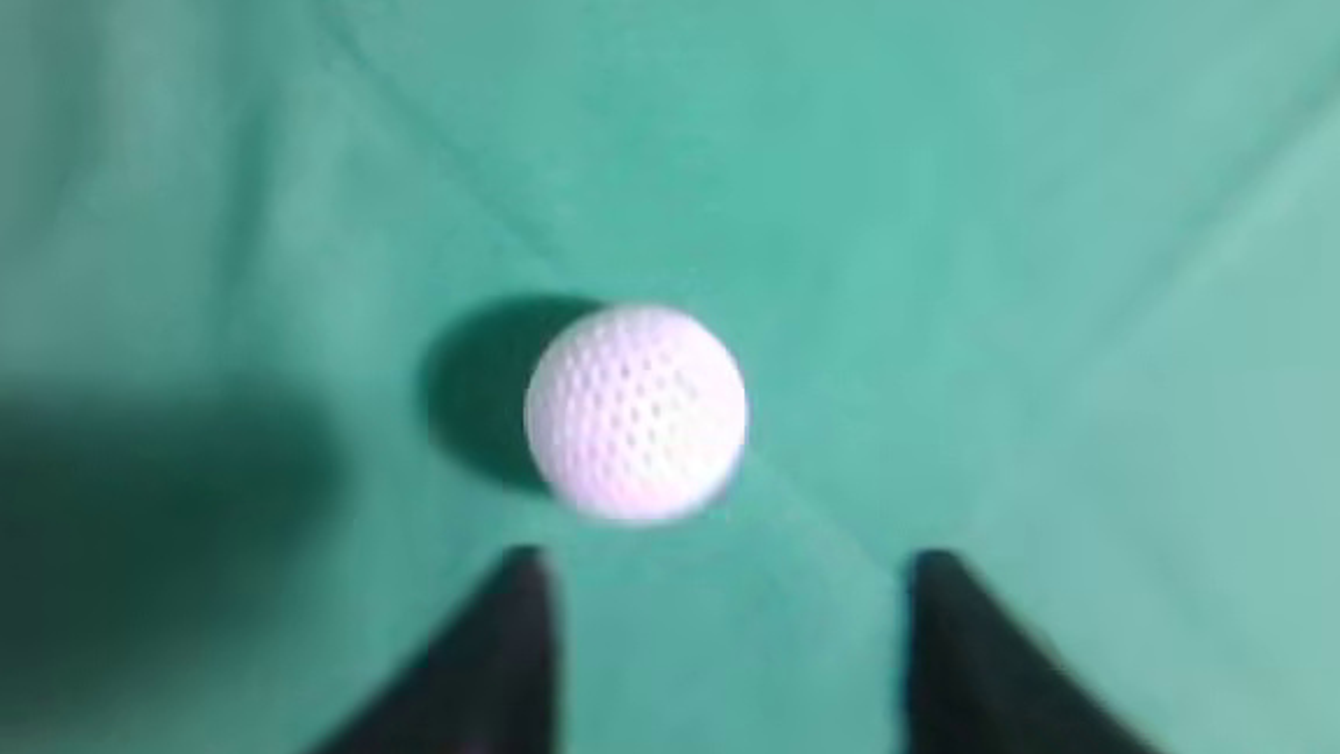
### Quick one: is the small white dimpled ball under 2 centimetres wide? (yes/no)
No

